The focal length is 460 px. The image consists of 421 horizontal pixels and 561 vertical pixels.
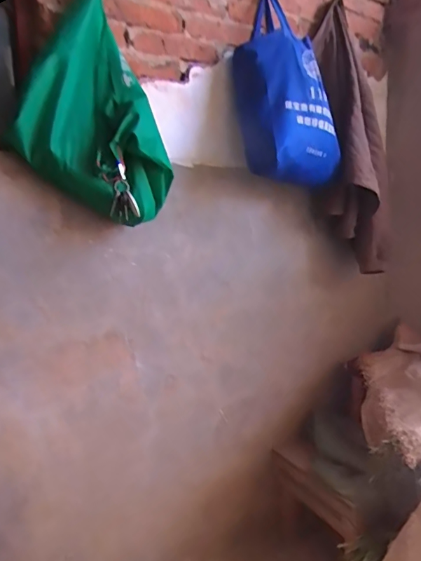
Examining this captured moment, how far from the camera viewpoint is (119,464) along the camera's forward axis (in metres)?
1.156

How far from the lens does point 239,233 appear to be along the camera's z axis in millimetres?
1290

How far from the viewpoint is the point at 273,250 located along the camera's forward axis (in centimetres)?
133.7

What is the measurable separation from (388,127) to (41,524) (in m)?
1.578

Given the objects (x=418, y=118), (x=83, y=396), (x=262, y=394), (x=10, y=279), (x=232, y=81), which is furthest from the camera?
(x=418, y=118)

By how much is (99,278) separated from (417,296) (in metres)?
1.050

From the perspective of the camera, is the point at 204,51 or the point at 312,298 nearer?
the point at 204,51

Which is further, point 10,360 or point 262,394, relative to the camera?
point 262,394

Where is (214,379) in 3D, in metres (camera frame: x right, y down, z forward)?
(0.012, 0.273, 1.282)

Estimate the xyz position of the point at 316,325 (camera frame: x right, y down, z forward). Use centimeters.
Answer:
(31.9, 13.5, 139.2)

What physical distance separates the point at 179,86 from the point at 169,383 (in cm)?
76.2

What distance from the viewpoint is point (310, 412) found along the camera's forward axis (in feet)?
4.698

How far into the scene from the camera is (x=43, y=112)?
0.903 m

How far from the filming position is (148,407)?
3.892ft

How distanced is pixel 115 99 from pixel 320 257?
2.508ft

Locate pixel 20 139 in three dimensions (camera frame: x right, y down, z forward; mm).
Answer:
(-357, -265, 880)

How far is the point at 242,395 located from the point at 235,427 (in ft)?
0.308

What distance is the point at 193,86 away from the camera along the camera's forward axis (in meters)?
1.199

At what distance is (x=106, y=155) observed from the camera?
0.966 metres

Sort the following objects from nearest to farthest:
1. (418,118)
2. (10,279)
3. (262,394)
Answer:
(10,279), (262,394), (418,118)

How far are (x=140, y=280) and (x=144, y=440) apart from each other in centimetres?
41.2

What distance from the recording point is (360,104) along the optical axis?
131.9 cm

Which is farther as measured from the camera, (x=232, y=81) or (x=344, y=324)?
(x=344, y=324)
